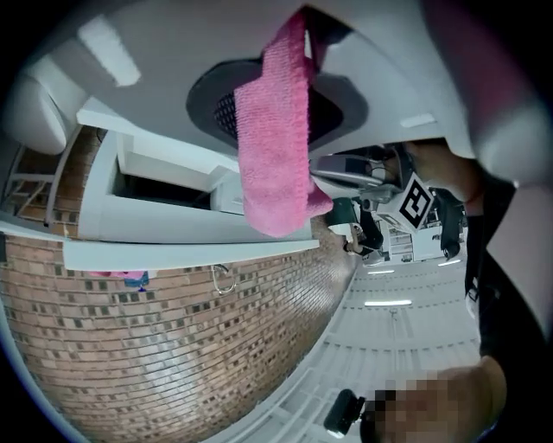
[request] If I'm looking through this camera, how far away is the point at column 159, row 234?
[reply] 23.4 centimeters
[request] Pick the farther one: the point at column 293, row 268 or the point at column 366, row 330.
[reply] The point at column 366, row 330
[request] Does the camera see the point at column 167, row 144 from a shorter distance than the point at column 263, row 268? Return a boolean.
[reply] True
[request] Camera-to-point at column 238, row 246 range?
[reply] 35.7 centimeters
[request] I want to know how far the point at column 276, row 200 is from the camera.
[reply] 8.1 centimeters
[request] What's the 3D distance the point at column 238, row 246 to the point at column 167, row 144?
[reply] 31.9 centimeters
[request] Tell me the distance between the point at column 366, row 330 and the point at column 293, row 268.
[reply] 280.7 centimeters
